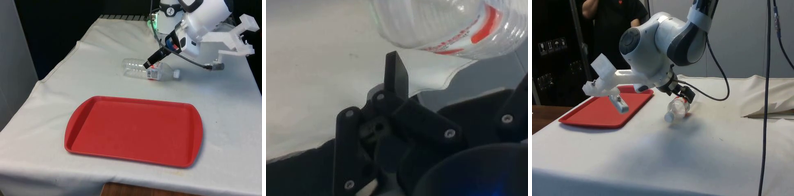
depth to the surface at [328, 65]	39.9 centimeters
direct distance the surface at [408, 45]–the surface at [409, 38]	0.8 centimeters
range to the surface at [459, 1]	19.3 centimeters
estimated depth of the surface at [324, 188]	96.6 centimeters
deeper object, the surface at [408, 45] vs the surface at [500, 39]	the surface at [500, 39]
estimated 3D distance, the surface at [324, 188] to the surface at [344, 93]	48.8 centimeters
